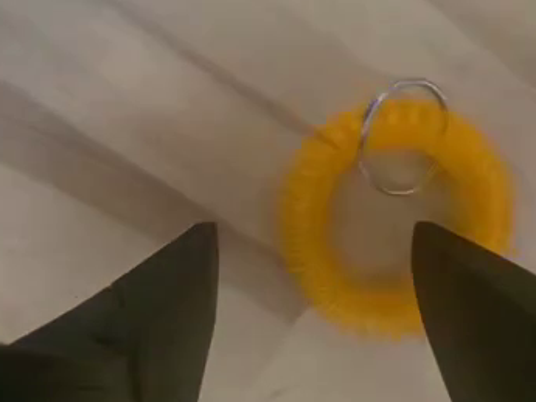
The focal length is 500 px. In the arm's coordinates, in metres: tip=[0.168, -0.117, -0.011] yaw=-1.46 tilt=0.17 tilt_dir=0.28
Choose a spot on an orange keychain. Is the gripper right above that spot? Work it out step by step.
Orange keychain: at (395, 218)
Where the gripper would land: (318, 232)
Gap right in the image ≈ 0.018 m
Gap up in the image ≈ 0.002 m
Image right, in the arm's axes = (cos(yaw), sin(yaw)) = (cos(-1.46), sin(-1.46)) = (0.111, -0.994)
Image up, in the arm's axes = (-sin(yaw), cos(yaw)) = (0.994, 0.111)
Move = gap right × image right + gap up × image up = 0.018 × (0.111, -0.994) + 0.002 × (0.994, 0.111) = (0.004, -0.018) m
New position = tip + move = (0.168, -0.117) + (0.004, -0.018) = (0.172, -0.135) m
Distance to move = √(0.004² + (-0.018)²) = 0.018 m
Lined up (within 0.02 m)? 0.018 < 0.02, so yes
